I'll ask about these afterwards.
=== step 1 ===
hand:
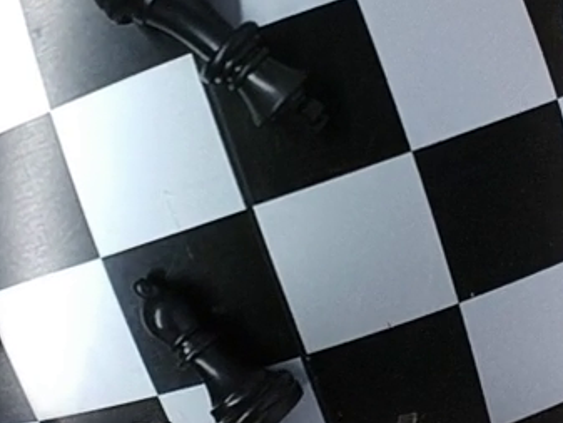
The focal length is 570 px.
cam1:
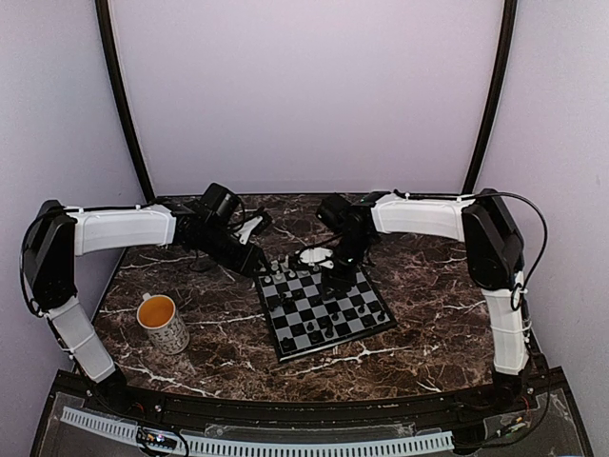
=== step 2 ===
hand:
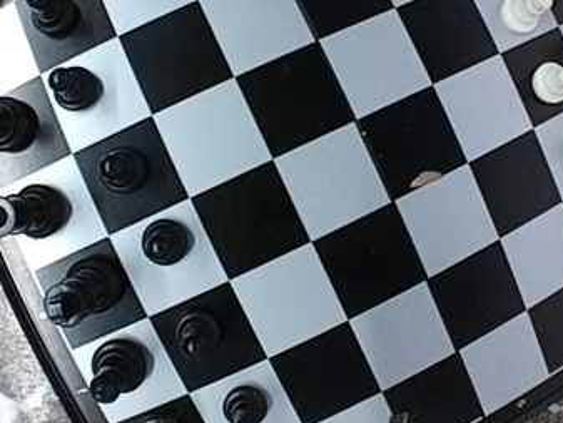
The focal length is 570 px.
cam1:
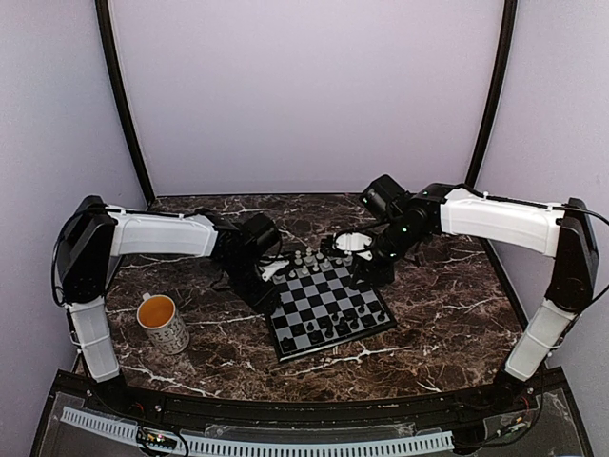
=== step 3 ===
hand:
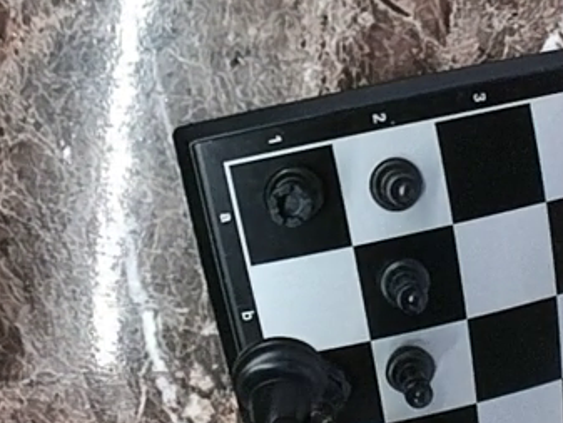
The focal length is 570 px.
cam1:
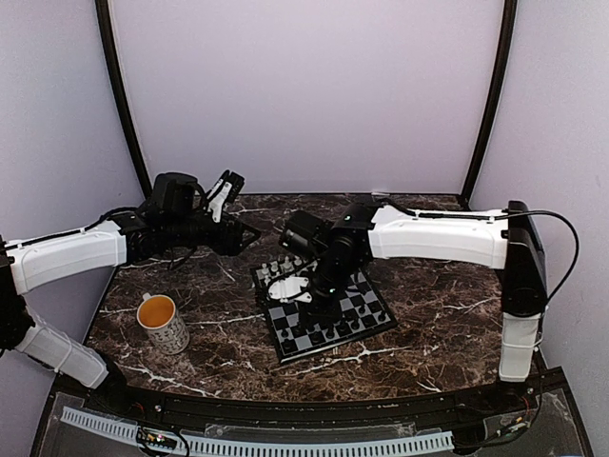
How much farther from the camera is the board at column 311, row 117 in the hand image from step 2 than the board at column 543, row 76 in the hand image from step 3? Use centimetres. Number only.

3.6

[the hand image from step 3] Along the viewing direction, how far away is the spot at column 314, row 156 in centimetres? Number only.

16.9

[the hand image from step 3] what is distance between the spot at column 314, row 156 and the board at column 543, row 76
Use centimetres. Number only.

7.6

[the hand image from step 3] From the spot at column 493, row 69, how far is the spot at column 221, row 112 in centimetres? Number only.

8.8

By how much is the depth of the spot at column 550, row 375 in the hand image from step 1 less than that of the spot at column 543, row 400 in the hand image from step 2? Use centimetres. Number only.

10.1

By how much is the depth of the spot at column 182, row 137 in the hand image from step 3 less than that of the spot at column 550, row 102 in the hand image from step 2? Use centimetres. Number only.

3.0

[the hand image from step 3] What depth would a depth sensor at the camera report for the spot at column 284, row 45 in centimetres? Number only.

18.0

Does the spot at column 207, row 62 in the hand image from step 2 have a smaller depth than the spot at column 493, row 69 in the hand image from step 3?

No.

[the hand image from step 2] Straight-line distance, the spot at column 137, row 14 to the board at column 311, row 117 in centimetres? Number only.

7.2

